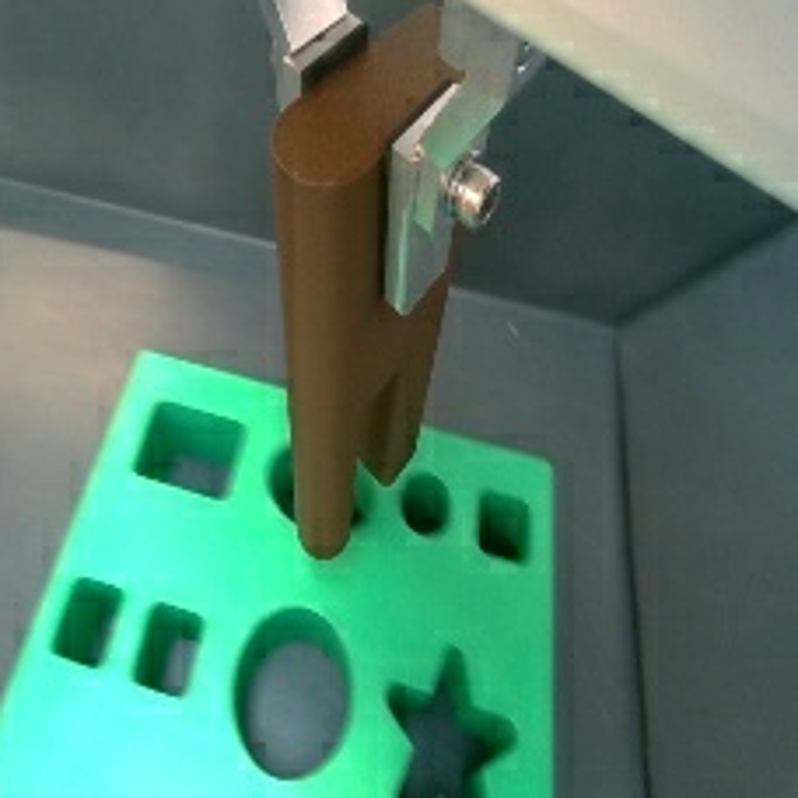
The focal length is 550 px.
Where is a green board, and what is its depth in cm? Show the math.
Position in the image: (180, 568)
Edges: (54, 575), (551, 575)
Apparent size = 551 − 54 = 497 px
True size ≈ 23.6 cm
Depth = focal length × true size ÷ apparent size = 550 × 23.6 ÷ 497 = 26.1 cm
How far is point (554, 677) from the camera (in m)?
0.29
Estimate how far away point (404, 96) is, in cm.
12.3
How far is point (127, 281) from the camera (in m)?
0.40
